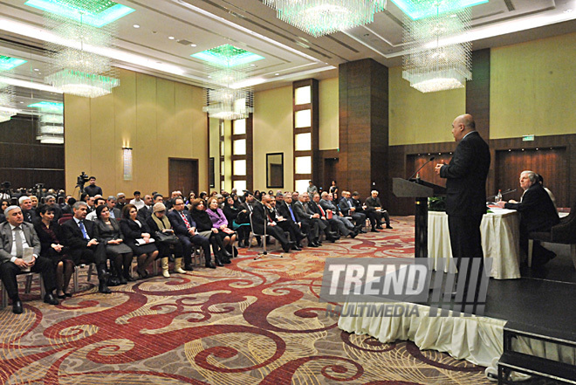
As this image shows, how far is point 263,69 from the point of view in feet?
50.6

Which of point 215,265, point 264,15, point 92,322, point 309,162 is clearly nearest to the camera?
point 92,322

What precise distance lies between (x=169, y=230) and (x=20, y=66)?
9.73m

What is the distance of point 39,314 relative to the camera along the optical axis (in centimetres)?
422

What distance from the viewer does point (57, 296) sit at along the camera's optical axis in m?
4.77

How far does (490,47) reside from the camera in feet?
41.7

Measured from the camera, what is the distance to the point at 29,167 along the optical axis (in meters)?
12.4

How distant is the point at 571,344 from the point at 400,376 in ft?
3.61

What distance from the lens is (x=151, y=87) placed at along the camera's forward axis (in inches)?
608

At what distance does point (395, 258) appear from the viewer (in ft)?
22.6

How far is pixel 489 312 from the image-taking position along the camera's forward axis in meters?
3.13

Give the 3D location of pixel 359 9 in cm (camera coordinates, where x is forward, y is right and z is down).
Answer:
(683, 124, -321)

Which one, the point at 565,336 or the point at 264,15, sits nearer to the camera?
the point at 565,336

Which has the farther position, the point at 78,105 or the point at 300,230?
the point at 78,105

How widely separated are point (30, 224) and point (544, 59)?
1382 cm

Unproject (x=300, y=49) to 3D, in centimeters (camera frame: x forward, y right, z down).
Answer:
(1271, 41, -466)

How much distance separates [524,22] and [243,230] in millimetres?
9931

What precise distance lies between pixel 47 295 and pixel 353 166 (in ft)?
37.2

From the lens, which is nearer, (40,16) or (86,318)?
(86,318)

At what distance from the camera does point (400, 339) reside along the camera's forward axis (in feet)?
11.2

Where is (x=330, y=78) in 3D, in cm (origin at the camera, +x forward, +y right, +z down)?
(1606, 174, -470)

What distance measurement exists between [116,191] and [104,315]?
11453mm

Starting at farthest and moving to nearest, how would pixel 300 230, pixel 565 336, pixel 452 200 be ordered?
pixel 300 230 → pixel 452 200 → pixel 565 336
